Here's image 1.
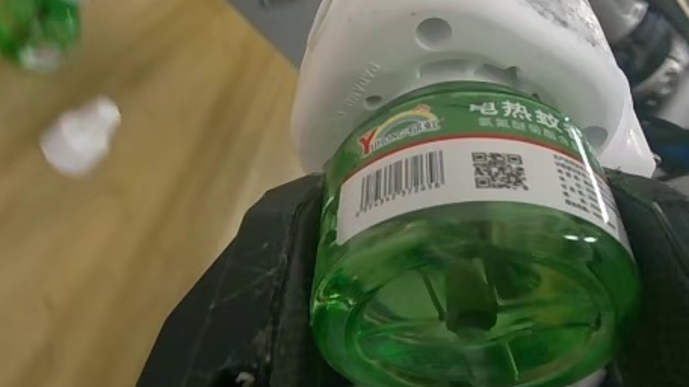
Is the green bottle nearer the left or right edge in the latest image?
Right.
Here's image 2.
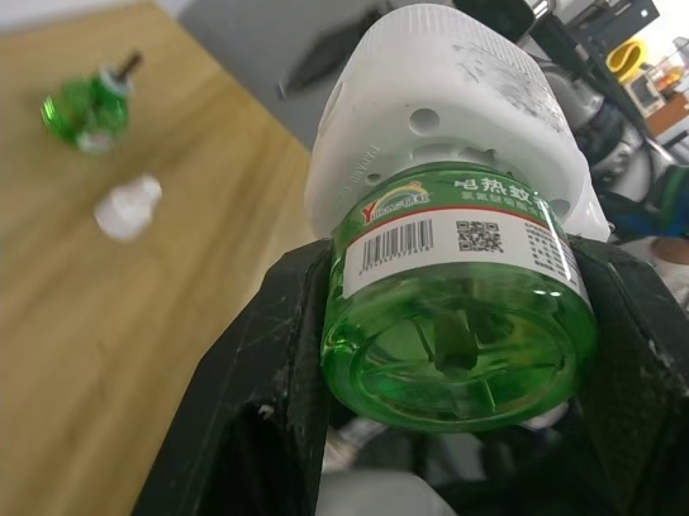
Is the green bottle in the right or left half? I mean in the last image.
Right.
